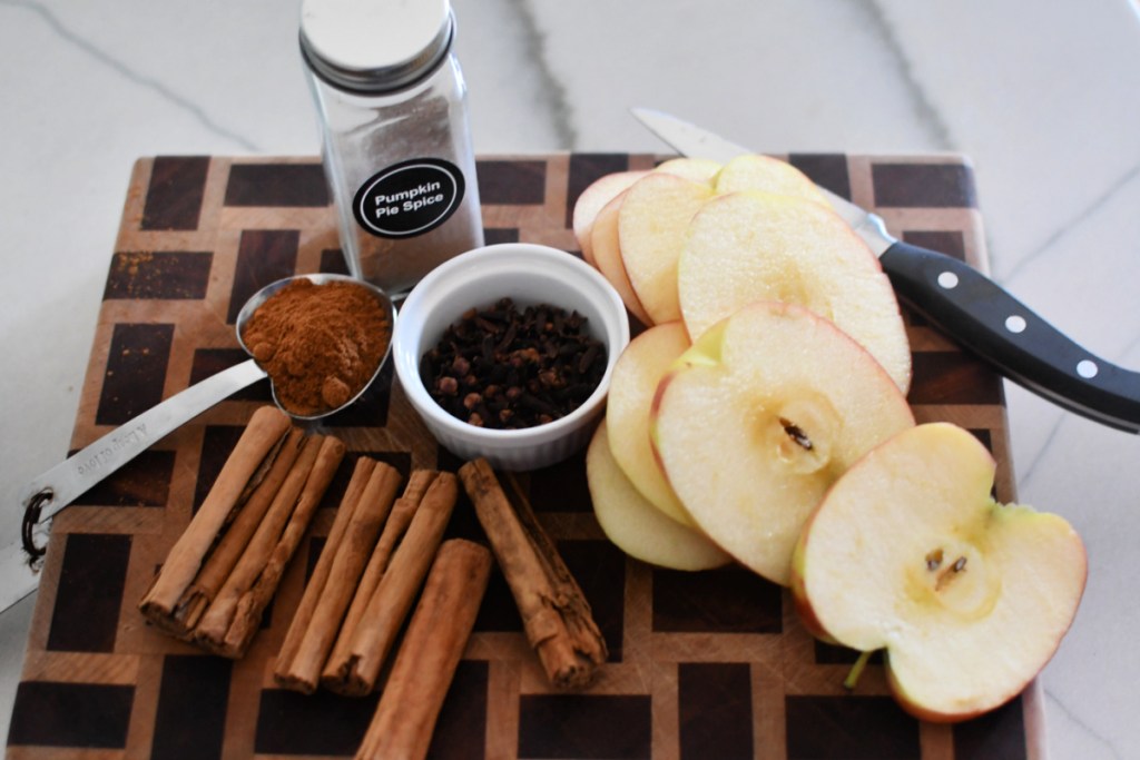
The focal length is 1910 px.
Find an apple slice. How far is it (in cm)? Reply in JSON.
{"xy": [939, 573], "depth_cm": 50.0}
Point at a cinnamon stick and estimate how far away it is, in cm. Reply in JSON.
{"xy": [537, 581], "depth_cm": 51.5}
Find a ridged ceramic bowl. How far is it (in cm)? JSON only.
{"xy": [524, 290], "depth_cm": 55.2}
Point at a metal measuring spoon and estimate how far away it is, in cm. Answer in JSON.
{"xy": [160, 425], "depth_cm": 54.7}
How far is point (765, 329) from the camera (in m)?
0.503
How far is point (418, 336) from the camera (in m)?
0.541
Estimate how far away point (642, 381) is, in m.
0.518
